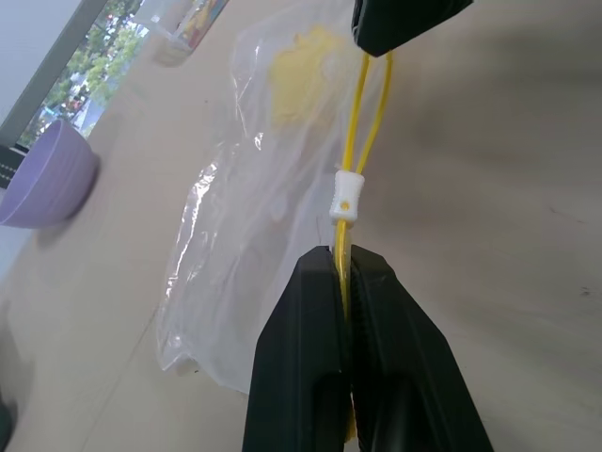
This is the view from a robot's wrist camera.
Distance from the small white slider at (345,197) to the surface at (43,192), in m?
Looks like 0.344 m.
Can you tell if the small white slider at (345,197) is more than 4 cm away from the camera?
Yes.
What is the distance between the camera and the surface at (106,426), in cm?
20.7 cm or so.
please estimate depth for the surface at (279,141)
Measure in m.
Roughly 0.183 m from the viewpoint.
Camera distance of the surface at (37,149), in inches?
Around 15.7 in.
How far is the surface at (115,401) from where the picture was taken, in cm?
Depth: 21.1 cm.
